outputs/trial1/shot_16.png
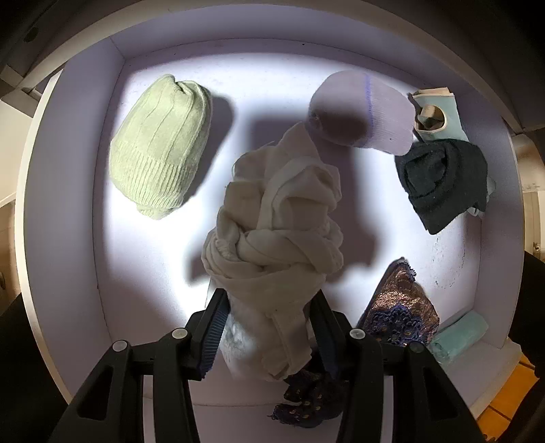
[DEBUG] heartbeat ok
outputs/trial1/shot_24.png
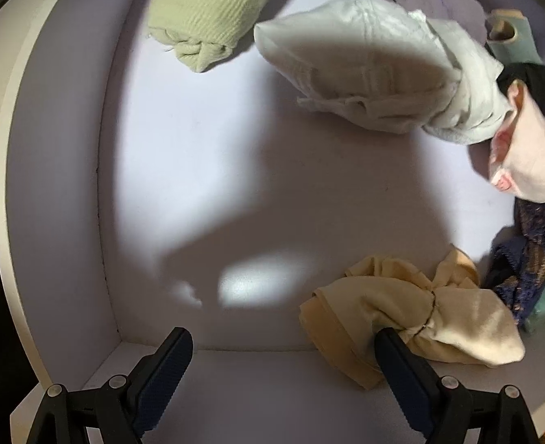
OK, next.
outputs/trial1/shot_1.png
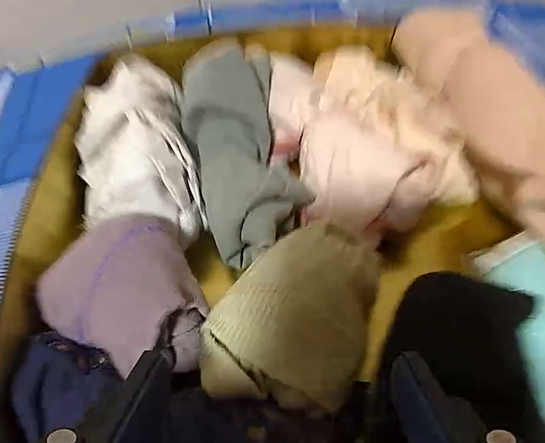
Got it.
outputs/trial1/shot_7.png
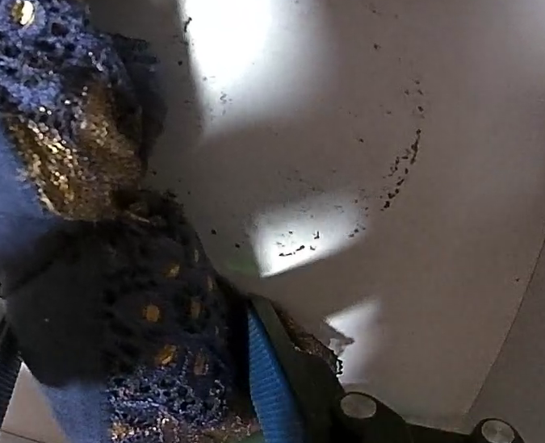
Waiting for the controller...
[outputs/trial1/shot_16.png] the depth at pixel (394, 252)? I'd estimate 171 millimeters.
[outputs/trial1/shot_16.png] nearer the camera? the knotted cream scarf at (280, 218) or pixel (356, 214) The knotted cream scarf at (280, 218) is in front.
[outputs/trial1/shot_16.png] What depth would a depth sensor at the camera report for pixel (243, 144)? Estimated at 150 millimeters.
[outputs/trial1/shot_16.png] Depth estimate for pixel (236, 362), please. 91 millimeters.
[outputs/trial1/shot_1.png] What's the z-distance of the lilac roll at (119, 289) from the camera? 150 millimeters or so.
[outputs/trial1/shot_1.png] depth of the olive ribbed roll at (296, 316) Roughly 139 millimeters from the viewpoint.
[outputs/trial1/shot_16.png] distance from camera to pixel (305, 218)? Somewhere near 84 millimeters.
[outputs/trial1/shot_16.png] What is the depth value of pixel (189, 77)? It's about 137 millimeters away.
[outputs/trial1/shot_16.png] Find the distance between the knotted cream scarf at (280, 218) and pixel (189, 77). ~163 millimeters
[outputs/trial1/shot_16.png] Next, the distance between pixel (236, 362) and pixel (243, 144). My estimate is 147 millimeters.
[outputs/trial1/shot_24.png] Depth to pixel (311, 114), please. 119 millimeters or so.
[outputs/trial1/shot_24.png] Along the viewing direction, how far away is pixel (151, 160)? Its depth is about 122 millimeters.
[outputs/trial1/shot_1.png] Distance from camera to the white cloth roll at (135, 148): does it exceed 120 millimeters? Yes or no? yes
